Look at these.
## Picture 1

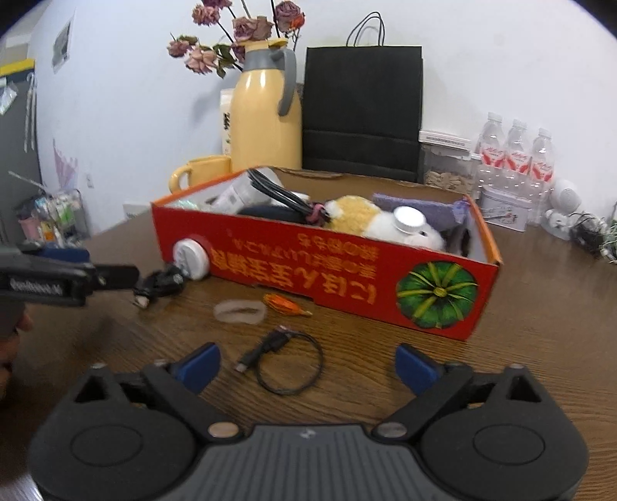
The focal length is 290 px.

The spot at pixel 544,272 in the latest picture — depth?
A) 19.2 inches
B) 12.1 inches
B
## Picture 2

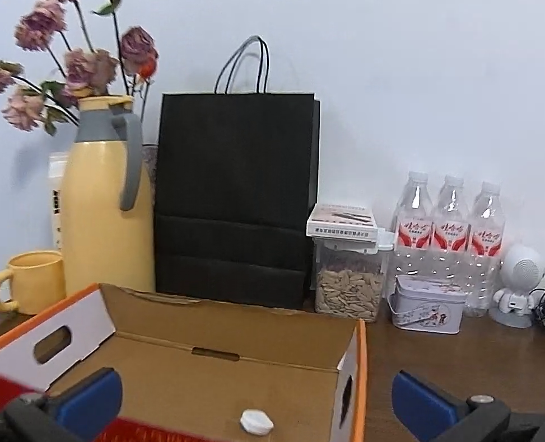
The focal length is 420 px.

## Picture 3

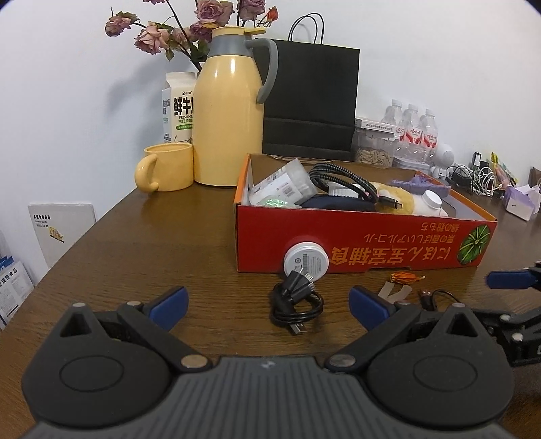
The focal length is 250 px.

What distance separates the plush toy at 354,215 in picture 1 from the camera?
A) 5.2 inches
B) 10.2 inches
B
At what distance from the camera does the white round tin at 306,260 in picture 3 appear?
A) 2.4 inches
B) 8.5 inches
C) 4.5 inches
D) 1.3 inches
B
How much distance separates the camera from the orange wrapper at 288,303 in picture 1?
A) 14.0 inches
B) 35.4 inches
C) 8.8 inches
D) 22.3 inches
C
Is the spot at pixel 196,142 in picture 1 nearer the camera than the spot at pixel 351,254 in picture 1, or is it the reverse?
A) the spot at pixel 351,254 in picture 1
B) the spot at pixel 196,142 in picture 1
A
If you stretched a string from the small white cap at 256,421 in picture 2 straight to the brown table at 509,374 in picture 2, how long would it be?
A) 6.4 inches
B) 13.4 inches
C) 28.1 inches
B
